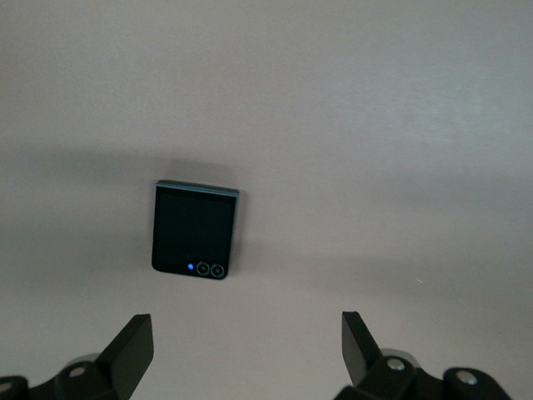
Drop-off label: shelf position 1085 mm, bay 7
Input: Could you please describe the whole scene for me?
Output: A small, dark, squarish device that looks like a folded flip phone lies on a plain pale grey surface, left of centre. Two black gripper fingers reach in from the bottom corners, and soft shadows fall across the surface.
Input: Give your best guess for how wide the phone near [193, 231] is. In centimetres, please. No need to be exact.
Output: 7 cm.
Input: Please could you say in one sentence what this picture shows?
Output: The picture shows a dark, compact device resembling a closed flip phone on a light grey surface, with two black gripper fingers at the lower edge.
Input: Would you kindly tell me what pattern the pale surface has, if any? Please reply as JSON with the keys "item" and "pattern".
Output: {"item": "pale surface", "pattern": "plain"}
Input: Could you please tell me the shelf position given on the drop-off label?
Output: 1085 mm
Input: From this vantage point, how far off is the phone near [193, 231], in centimetres? No need to be exact.
Output: 28 cm.
